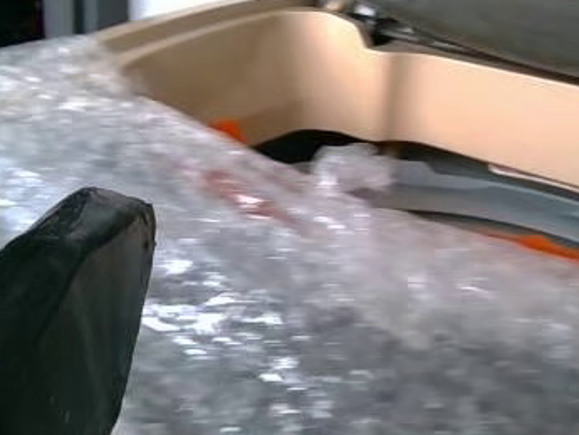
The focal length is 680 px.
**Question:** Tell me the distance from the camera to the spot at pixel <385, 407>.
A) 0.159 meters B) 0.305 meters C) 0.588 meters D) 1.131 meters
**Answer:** A) 0.159 meters

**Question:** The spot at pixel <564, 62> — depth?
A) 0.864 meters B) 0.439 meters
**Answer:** B) 0.439 meters

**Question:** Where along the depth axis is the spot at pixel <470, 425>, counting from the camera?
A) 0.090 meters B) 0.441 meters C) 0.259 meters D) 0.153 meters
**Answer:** D) 0.153 meters

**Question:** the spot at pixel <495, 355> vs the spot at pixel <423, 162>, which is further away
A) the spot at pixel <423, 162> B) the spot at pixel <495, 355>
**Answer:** A) the spot at pixel <423, 162>

